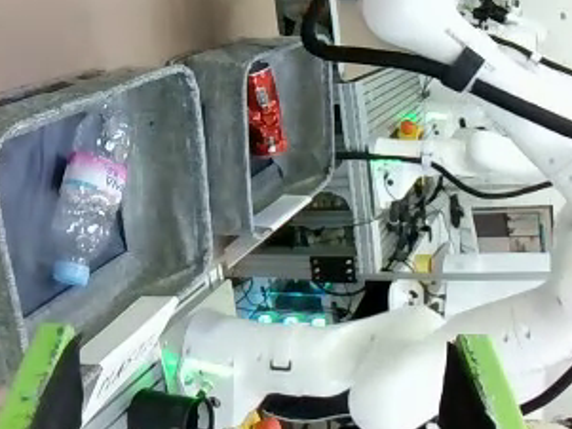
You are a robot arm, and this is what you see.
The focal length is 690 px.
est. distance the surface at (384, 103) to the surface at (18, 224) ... 195 centimetres.
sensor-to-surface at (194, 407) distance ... 97 centimetres.
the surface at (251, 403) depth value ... 106 centimetres.
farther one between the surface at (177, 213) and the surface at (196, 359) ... The surface at (196, 359).
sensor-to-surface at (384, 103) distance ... 239 centimetres.
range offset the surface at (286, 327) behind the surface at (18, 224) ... 50 centimetres.
